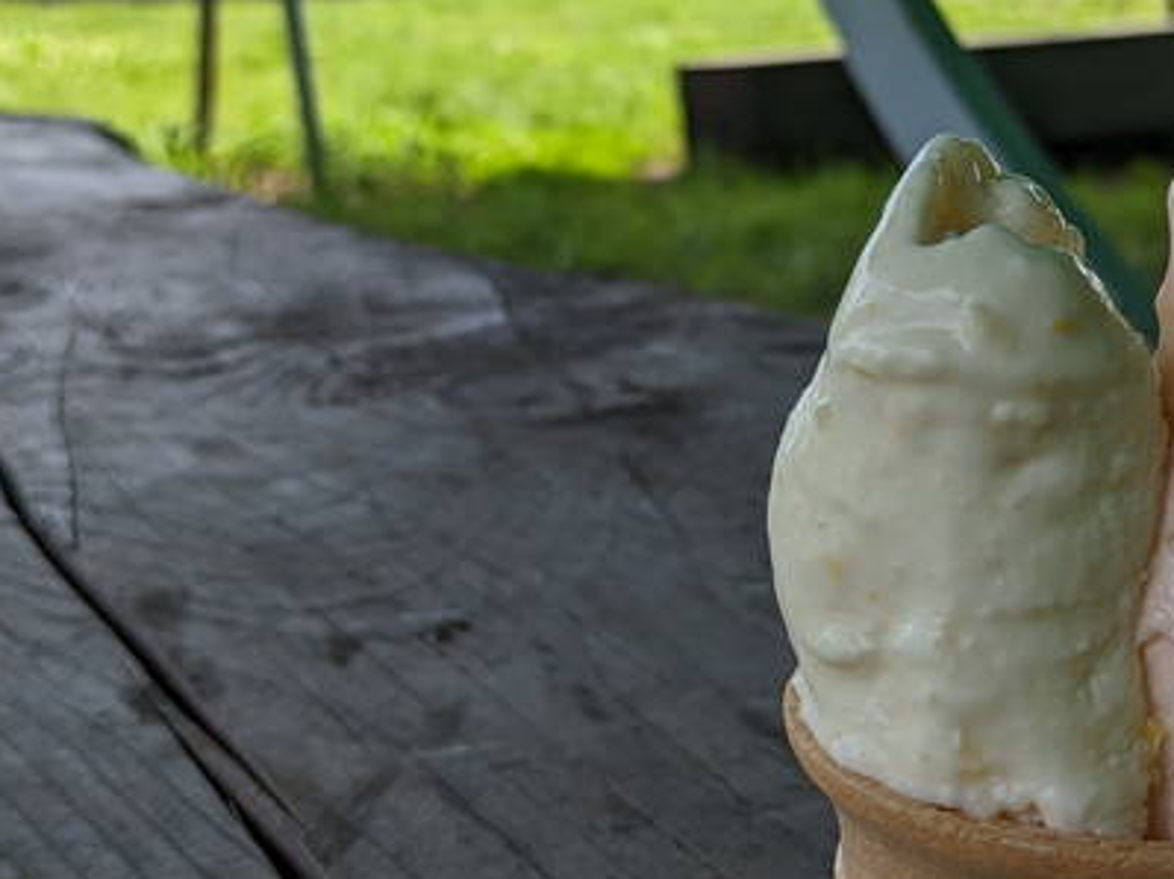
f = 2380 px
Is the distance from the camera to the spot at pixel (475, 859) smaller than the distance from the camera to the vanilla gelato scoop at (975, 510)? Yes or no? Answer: No
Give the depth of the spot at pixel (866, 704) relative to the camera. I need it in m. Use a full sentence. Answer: The spot at pixel (866, 704) has a depth from the camera of 0.232 meters.
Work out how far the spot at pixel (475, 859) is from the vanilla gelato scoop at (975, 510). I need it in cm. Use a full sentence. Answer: The actual distance between the spot at pixel (475, 859) and the vanilla gelato scoop at (975, 510) is close to 9.4 centimeters.
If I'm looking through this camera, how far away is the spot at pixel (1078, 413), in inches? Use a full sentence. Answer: Looking through the camera, the spot at pixel (1078, 413) is about 9.0 inches away.
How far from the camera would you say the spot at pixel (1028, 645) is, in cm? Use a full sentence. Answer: The camera is separated from the spot at pixel (1028, 645) by 22.7 centimeters.
